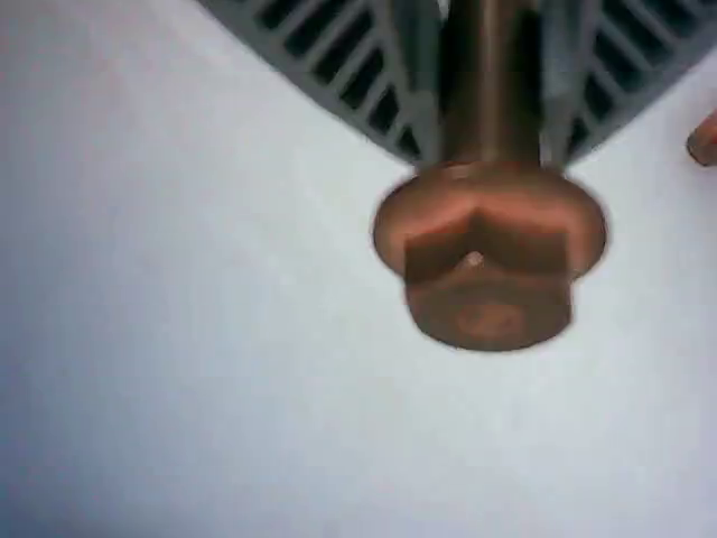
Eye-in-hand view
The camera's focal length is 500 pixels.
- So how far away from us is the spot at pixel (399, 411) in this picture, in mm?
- Roughly 253 millimeters.
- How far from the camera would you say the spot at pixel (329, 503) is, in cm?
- I'd say 26.1 centimeters.
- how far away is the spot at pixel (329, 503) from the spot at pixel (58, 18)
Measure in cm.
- Roughly 29.2 centimeters.
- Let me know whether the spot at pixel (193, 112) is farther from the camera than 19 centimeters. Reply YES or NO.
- YES
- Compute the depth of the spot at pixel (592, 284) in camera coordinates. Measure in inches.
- 9.4 inches, roughly.
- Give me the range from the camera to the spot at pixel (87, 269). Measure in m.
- It's roughly 0.275 meters from the lens.
